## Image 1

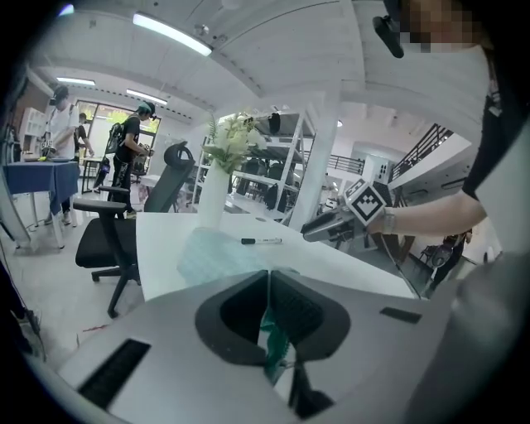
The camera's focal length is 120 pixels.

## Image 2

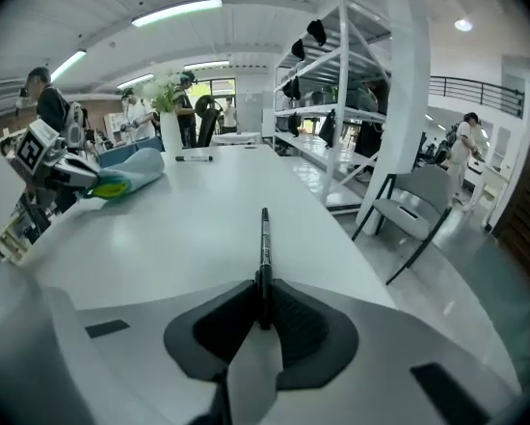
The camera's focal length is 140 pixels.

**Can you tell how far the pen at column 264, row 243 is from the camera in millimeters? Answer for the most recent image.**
147 millimetres

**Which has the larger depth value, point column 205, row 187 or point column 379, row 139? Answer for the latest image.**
point column 379, row 139

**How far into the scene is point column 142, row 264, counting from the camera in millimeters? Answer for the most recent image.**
123 millimetres

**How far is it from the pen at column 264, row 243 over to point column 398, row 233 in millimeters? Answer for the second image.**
1808 millimetres

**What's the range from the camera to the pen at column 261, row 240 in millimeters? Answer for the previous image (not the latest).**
372 millimetres

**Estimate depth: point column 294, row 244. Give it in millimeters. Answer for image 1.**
440 millimetres

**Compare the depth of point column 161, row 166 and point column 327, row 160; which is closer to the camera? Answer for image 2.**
point column 161, row 166

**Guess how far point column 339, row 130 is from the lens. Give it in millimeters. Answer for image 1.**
5574 millimetres

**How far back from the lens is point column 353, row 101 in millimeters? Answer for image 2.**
867 millimetres

